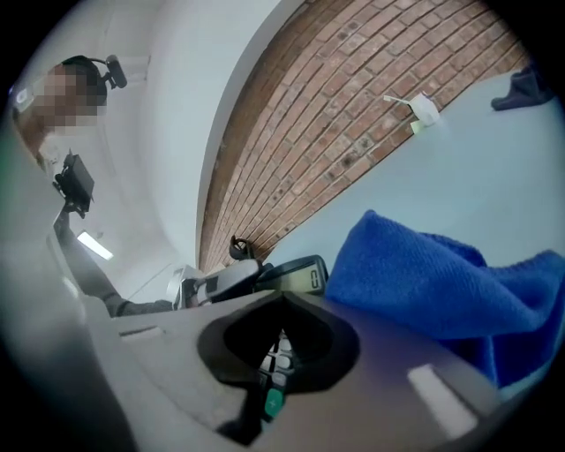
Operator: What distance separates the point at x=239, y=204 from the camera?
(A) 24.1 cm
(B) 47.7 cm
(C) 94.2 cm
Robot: (C) 94.2 cm
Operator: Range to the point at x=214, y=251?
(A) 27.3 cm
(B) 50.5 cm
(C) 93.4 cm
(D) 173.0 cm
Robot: (D) 173.0 cm
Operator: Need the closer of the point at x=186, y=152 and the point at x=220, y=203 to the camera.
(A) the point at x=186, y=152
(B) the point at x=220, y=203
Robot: (A) the point at x=186, y=152
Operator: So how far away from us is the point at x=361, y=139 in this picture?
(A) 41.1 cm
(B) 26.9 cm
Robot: (A) 41.1 cm
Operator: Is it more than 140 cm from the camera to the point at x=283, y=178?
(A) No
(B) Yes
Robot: (A) No
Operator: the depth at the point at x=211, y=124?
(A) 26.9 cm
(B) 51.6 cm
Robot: (B) 51.6 cm
